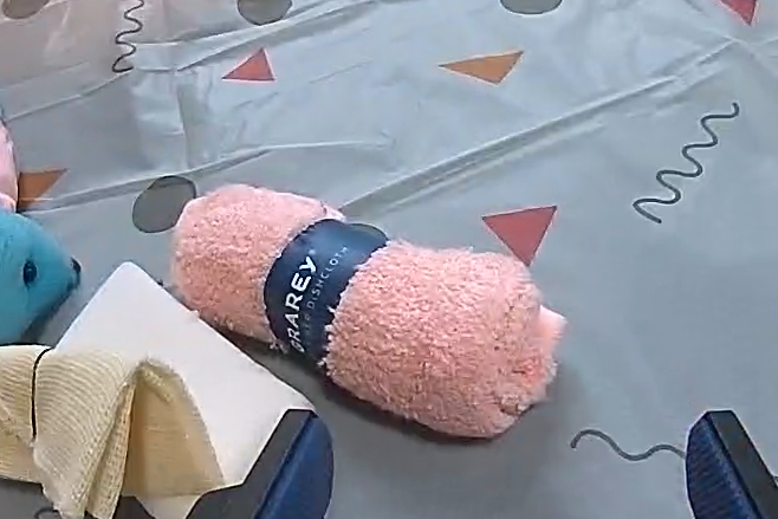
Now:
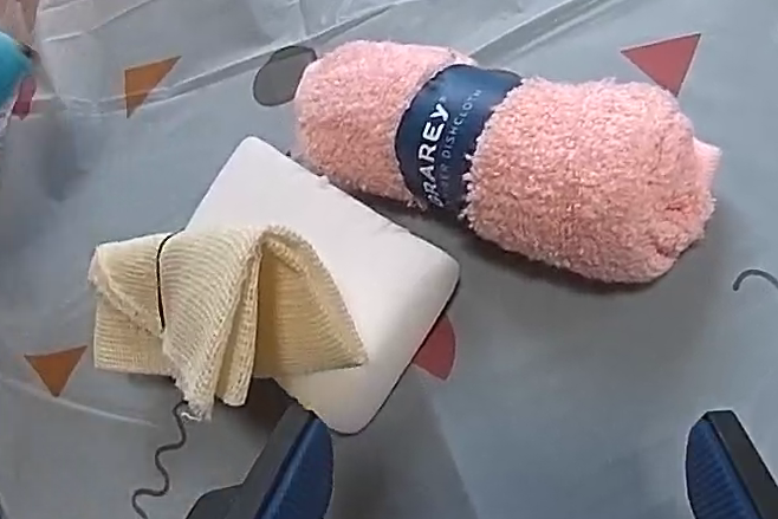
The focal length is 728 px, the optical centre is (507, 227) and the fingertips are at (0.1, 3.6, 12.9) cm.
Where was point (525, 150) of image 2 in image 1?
[384, 309]
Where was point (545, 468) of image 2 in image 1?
out of view
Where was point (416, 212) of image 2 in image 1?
[278, 354]
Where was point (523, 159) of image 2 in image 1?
[381, 317]
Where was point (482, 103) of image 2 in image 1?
[348, 260]
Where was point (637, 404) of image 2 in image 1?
out of view
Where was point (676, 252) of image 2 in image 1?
[518, 411]
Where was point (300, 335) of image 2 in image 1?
[165, 459]
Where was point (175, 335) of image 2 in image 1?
[48, 446]
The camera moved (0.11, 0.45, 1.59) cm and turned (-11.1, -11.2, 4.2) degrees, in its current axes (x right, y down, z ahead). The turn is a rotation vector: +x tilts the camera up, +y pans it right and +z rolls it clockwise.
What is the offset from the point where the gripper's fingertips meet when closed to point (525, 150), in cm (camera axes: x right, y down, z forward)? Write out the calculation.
Same point in image 1: (384, 309)
Lens distortion: too large to triangulate
Depth by eye ≈ 18.4 cm
Right of the camera = (x - centre x) · depth / focal length = (525 - 507) · 18.4 / 728 = 0.5 cm
Down from the camera = (y - centre y) · depth / focal length = (150 - 227) · 18.4 / 728 = -1.9 cm
From the fingertips = (right, down, depth) - fingertips = (0.5, -1.9, 18.4) - (0.1, 3.6, 12.9) = (0.4, -5.5, 5.5) cm
Would the fingertips close on that exact spot? no
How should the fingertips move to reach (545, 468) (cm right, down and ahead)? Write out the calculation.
Same point in image 1: out of view, so can't triangulate
Depth by eye ≈ 18.0 cm
Right of the camera ≈ 1.0 cm
Down from the camera ≈ 6.2 cm
From the fingertips = (right, down, depth) - fingertips = (1.0, 6.2, 18.0) - (0.1, 3.6, 12.9) = (0.9, 2.6, 5.1) cm
Would the fingertips close on that exact spot? no
